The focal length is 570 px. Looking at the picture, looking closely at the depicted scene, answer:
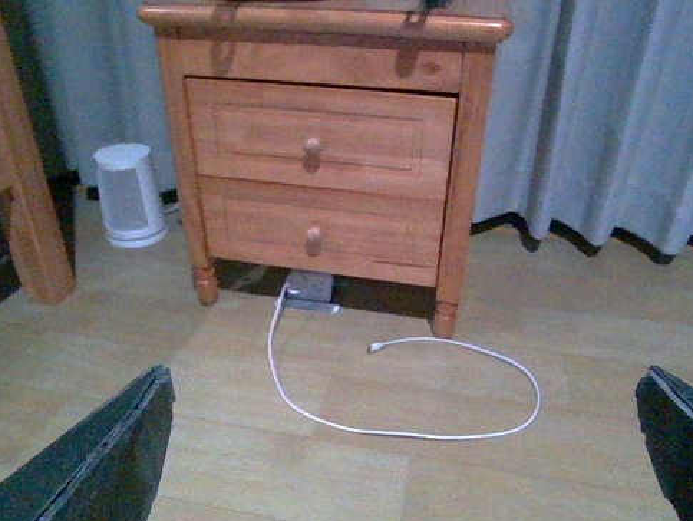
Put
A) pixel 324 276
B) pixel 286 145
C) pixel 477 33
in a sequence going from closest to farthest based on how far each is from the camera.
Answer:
pixel 477 33 < pixel 286 145 < pixel 324 276

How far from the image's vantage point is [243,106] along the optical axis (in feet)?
2.61

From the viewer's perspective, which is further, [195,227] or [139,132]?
[139,132]

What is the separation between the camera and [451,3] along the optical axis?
72.5 centimetres

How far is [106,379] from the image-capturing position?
882mm

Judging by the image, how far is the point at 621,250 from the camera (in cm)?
118.3

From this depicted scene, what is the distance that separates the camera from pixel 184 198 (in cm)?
90.4

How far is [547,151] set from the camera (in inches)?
42.17

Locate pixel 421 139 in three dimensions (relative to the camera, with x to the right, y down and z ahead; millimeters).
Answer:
(100, -161, 762)

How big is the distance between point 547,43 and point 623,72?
0.14 meters

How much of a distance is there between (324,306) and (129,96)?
1.942ft

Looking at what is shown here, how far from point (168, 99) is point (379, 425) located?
1.796 ft

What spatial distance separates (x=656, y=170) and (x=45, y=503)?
3.938ft

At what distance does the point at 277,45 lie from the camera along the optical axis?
2.399 ft

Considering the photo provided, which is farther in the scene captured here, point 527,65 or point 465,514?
point 527,65

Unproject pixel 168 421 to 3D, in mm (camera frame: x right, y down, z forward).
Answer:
(-32, 29, 102)

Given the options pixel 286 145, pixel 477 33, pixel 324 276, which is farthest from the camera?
pixel 324 276

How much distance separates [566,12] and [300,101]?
0.50 m

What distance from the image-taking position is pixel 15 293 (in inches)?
43.10

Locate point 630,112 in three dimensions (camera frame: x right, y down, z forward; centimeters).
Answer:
(49.4, -25.8, 98.1)

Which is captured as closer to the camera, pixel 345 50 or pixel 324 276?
pixel 345 50

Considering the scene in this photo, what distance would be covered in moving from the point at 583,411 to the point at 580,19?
62.2 cm

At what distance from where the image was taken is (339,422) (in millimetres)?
808
